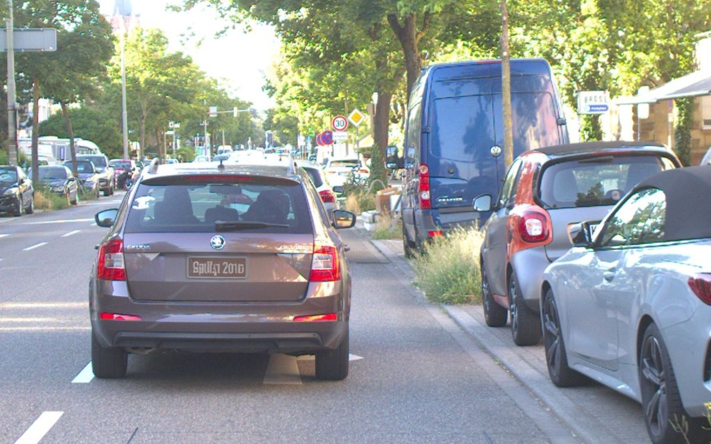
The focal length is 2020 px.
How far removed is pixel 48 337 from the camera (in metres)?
16.7

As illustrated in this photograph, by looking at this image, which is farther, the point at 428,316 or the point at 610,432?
the point at 428,316

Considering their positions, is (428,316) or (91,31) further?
(91,31)

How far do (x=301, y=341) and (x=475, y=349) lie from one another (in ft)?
13.6

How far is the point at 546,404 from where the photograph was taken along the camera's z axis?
12.7 meters

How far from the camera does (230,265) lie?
12.3m

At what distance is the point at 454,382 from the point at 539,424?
7.60ft

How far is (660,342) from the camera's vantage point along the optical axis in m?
10.5

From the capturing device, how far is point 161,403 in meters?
12.4

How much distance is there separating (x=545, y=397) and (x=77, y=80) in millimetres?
56978

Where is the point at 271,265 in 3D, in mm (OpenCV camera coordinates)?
(-514, 266, 12377)

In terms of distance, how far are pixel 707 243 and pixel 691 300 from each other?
14.6 inches

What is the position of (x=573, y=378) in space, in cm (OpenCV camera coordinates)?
(136, 97, 1275)

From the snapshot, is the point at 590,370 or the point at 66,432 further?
the point at 590,370

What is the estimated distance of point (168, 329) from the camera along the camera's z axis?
12.3 meters

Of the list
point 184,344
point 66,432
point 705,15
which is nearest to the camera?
point 66,432

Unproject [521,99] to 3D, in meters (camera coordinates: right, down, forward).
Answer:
(1.79, -1.31, 21.96)

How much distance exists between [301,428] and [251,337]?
3.42 feet

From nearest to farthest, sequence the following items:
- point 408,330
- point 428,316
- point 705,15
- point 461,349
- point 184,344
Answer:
point 184,344 → point 461,349 → point 408,330 → point 428,316 → point 705,15

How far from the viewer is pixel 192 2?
2178 inches

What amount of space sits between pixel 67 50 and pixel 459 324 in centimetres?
4435

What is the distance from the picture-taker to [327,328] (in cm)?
1240

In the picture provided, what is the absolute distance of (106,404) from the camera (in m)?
12.4
